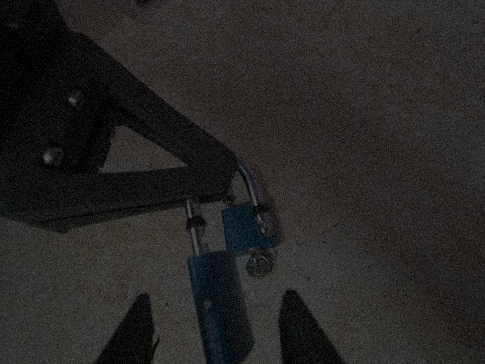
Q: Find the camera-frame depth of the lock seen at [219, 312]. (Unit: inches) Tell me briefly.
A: Looks like 4.0 inches.
